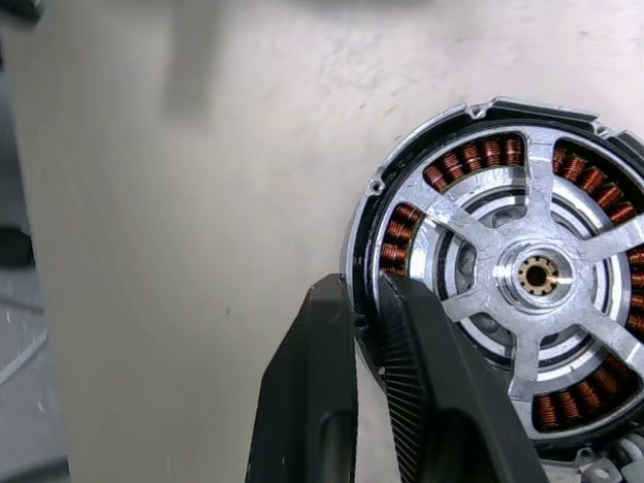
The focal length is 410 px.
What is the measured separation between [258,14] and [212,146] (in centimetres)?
4.6

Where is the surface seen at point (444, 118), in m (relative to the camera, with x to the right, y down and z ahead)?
(0.033, -0.033, 0.110)

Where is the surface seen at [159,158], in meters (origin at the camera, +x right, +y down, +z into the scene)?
(-0.050, -0.026, 0.125)

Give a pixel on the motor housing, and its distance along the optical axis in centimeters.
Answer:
(374, 242), 10.3 centimeters

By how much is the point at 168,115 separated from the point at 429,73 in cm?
8.3

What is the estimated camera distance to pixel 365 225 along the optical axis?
0.109 meters

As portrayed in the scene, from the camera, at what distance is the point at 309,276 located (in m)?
0.121

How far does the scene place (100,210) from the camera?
12.5cm

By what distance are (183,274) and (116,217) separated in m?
0.028

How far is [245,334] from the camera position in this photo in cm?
12.0

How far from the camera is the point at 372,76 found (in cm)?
12.9

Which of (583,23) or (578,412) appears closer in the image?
(578,412)

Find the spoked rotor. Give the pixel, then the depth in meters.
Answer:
(536,274), 0.099 meters

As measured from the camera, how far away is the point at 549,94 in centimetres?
13.2

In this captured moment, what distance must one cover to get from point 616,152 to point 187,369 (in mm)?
129

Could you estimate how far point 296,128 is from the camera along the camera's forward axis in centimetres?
12.5

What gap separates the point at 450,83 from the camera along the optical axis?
130 millimetres

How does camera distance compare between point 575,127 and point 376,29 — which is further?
point 376,29
